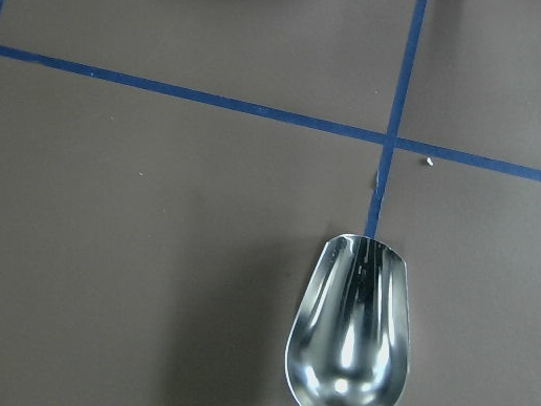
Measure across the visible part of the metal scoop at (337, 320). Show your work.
Physical span: about 9.5 cm
Edge pixels: (295, 320), (408, 320)
Span in the image = 408 - 295 = 113 px
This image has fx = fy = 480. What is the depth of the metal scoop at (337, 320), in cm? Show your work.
Depth = focal length * physical span / span in the image = 480 * 9.5 / 113 = 40.4 cm
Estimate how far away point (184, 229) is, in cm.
43.9
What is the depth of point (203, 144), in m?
0.450
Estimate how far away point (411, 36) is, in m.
0.459
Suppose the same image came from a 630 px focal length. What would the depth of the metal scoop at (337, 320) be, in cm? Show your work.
Depth = focal length * physical span / span in the image = 630 * 9.5 / 113 = 53.0 cm
